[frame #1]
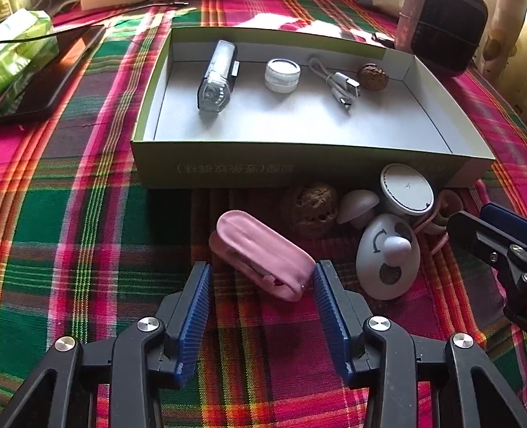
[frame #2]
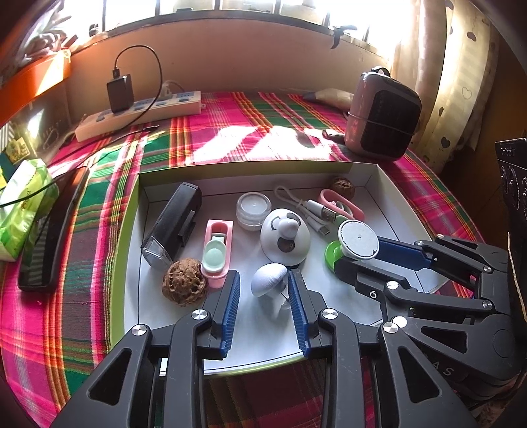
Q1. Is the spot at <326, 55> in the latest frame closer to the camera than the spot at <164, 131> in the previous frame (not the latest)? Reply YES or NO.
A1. NO

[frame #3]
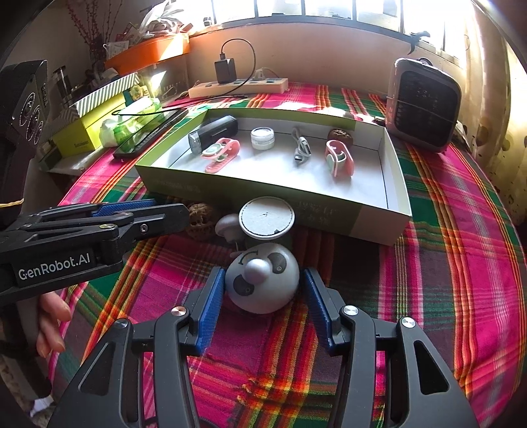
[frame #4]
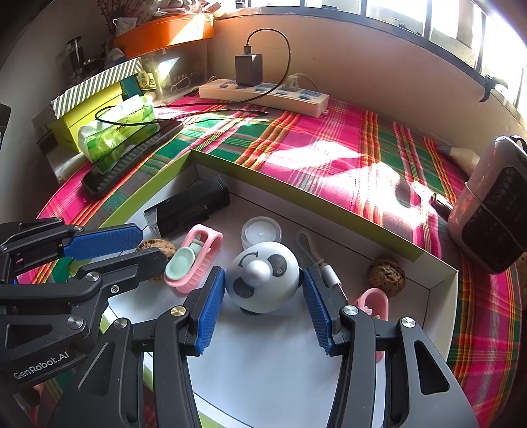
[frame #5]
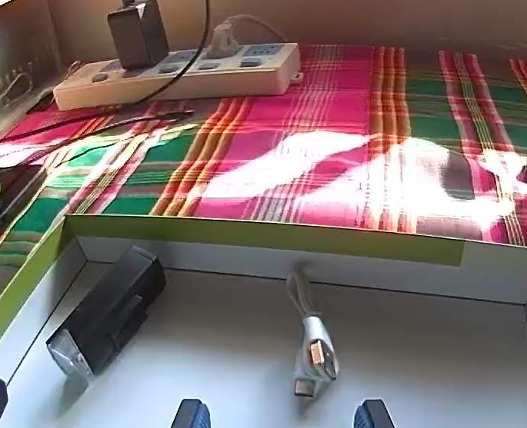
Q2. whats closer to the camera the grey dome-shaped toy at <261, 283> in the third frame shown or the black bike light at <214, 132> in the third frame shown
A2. the grey dome-shaped toy

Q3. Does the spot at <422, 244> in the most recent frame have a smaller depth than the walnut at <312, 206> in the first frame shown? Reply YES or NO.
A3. NO

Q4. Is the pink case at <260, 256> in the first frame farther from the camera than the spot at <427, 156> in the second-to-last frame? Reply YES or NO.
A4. NO

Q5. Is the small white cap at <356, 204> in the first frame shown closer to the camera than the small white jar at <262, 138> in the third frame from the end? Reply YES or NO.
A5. YES

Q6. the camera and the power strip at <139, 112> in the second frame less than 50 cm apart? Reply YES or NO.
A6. YES

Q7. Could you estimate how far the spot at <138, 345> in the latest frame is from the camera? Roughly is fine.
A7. approximately 21 cm

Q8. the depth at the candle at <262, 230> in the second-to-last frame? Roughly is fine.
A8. approximately 13 cm

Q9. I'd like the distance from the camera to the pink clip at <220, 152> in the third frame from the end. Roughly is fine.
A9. approximately 20 cm

